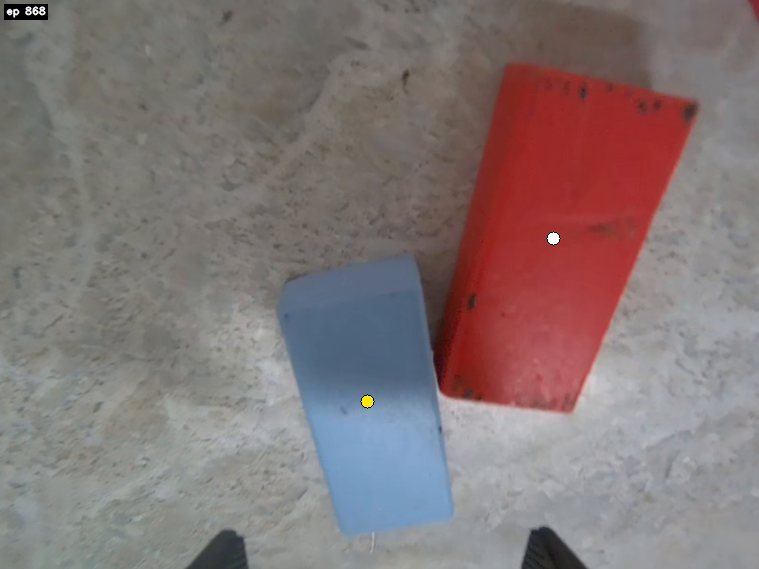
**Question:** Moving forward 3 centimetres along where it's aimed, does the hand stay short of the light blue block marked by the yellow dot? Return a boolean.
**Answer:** False

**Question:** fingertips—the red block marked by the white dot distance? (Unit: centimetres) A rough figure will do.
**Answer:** About 7 centimetres from the red block marked by the white dot.

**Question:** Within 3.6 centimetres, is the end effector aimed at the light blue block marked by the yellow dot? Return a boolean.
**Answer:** True

